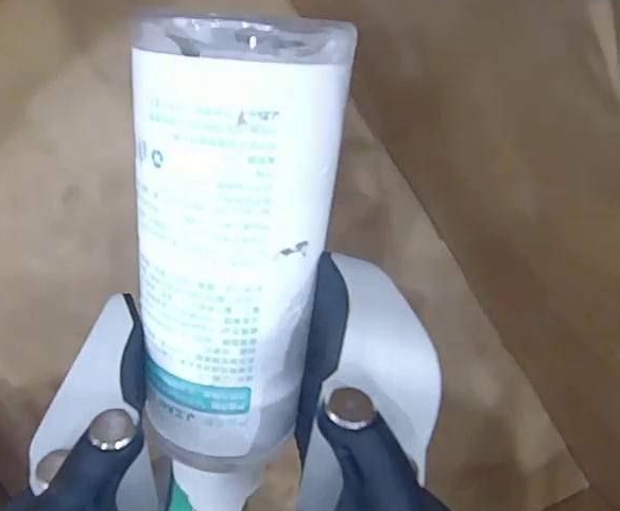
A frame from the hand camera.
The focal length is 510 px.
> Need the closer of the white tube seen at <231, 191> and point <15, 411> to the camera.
The white tube seen at <231, 191>
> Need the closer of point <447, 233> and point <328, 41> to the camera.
Point <328, 41>
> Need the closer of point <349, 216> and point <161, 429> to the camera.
Point <161, 429>
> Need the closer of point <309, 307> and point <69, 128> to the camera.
Point <309, 307>
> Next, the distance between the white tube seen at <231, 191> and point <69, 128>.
Roughly 13.3 cm
